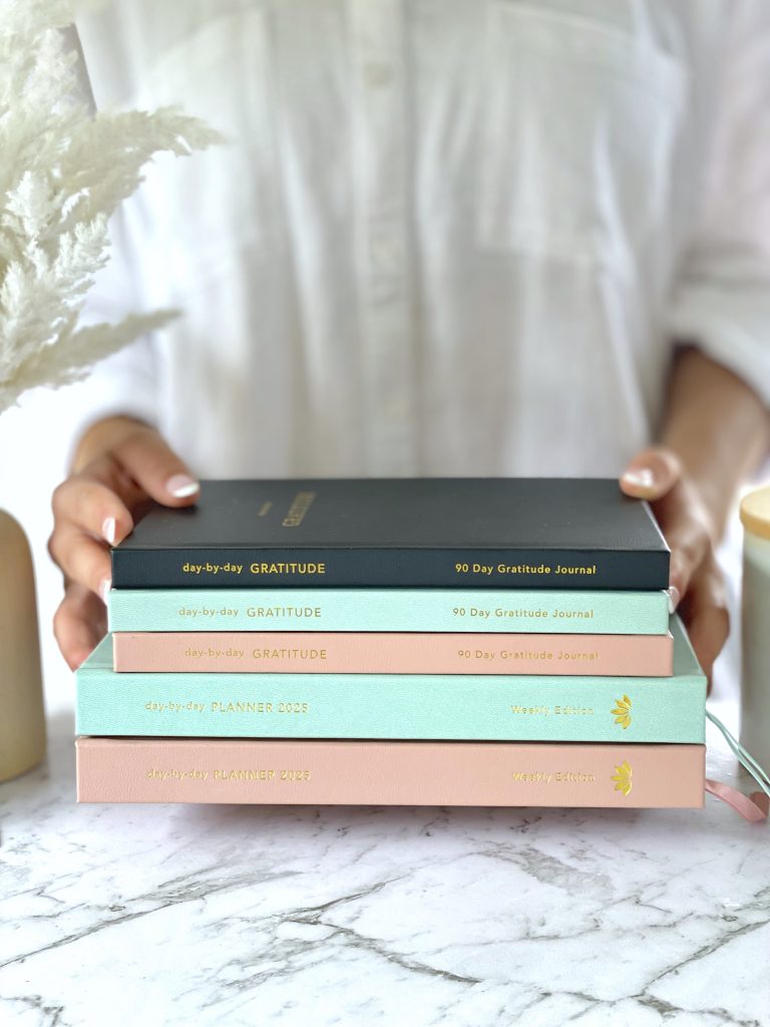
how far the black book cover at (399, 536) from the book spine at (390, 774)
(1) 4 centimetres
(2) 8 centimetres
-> (2)
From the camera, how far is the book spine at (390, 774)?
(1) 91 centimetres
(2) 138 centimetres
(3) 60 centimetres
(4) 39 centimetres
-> (3)
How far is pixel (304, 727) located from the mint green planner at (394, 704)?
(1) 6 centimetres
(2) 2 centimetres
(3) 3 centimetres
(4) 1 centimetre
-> (3)
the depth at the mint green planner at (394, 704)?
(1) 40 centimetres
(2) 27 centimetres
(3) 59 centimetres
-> (3)
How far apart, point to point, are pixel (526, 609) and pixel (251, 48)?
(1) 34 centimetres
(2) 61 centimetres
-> (1)
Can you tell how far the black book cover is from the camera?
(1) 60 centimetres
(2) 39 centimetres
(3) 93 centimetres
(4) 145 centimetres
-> (1)
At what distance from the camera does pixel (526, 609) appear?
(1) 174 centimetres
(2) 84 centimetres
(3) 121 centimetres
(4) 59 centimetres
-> (4)
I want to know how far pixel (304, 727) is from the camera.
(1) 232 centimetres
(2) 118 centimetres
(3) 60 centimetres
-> (3)
